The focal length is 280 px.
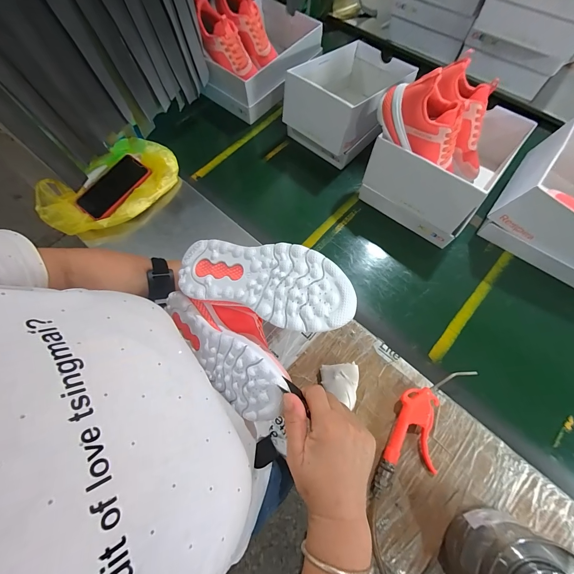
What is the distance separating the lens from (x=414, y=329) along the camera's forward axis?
0.577 metres

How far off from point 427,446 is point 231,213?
0.636 m

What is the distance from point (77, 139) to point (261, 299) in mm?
588

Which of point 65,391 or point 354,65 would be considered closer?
point 65,391

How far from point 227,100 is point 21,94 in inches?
17.87

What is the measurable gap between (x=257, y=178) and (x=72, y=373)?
2.156 ft

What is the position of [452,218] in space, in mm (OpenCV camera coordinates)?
(333, -138, 567)

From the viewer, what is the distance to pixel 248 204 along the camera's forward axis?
72.2cm

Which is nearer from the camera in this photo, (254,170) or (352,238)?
(352,238)

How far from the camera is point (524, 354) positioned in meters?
0.555

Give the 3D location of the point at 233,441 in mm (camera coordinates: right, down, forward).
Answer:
(-46, 133, 243)

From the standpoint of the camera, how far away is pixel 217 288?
0.327m

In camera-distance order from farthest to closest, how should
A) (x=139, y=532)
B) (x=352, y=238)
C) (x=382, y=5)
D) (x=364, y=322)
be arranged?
(x=382, y=5)
(x=352, y=238)
(x=364, y=322)
(x=139, y=532)

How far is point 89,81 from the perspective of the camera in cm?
54.1

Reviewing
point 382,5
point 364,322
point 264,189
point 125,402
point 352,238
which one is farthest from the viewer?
point 382,5

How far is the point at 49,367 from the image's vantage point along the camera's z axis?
175 mm

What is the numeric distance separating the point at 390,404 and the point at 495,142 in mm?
664

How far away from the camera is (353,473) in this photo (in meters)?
0.247

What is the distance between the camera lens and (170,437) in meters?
0.204

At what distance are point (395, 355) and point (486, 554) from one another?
27.6 centimetres

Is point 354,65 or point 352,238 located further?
point 354,65

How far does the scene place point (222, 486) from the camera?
0.211 meters

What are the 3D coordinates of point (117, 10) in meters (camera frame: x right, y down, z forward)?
(-0.301, -0.489, 0.499)
